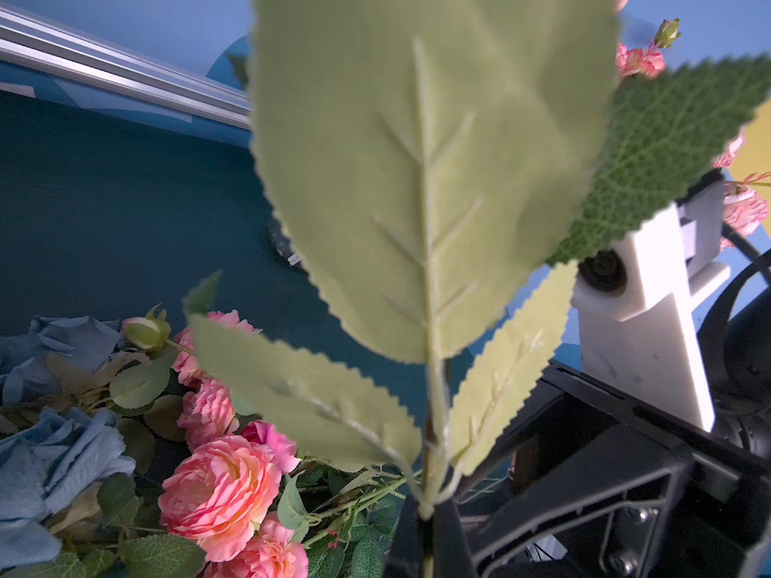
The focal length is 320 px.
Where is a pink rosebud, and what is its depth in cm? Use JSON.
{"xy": [224, 484], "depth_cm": 20.5}
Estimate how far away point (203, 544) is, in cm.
19.3
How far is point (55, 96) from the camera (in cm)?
32.7
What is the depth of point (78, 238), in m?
0.294
